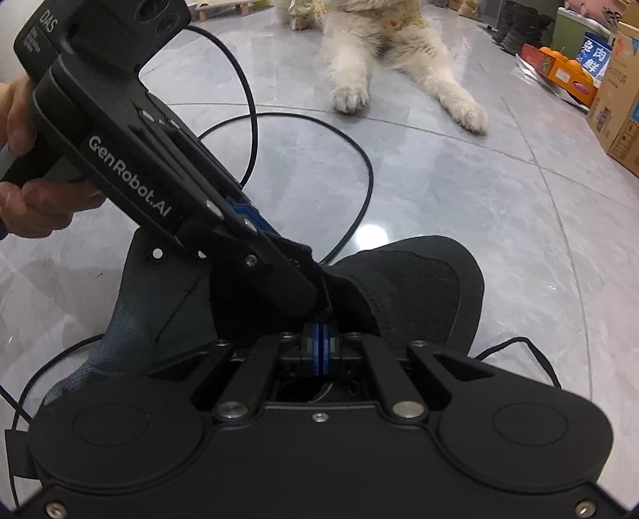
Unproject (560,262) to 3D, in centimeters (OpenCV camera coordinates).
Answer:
(24.7, 0.8, 23.7)

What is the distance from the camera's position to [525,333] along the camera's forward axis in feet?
0.644

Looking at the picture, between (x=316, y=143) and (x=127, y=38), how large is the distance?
252mm

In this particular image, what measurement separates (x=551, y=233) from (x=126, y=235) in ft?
1.472

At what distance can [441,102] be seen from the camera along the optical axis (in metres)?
0.398

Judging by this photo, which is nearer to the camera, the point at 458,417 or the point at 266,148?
the point at 458,417

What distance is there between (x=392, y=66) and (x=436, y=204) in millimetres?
383

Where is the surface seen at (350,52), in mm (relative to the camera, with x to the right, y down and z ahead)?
(47, -348, 426)

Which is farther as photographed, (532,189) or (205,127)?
(205,127)

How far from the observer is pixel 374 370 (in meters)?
0.075

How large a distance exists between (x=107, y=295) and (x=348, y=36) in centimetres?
55.4

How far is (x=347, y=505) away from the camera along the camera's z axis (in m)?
0.032

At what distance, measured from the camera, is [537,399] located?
4.9 cm

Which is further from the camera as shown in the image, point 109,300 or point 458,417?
point 109,300

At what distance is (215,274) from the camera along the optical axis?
4.66 inches

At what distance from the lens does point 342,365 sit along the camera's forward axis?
0.099m

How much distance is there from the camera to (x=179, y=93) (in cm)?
44.1

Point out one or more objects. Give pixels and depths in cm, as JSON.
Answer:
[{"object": "shoe", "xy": [419, 288], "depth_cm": 15.3}]
